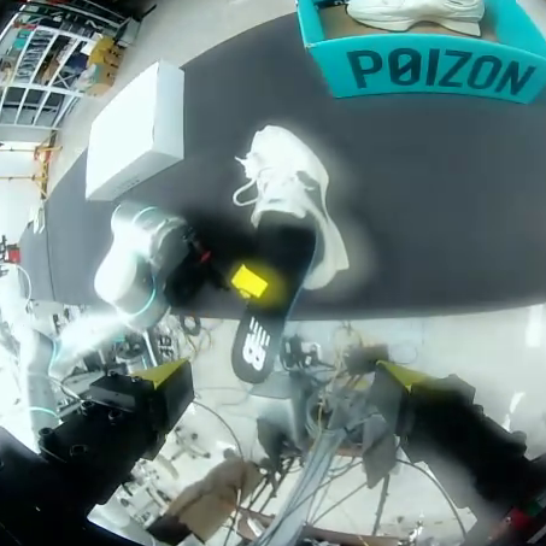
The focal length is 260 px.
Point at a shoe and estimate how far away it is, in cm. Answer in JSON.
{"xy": [285, 170], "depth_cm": 36.8}
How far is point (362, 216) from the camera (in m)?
0.399
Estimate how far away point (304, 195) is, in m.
0.372
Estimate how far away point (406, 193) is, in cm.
36.4
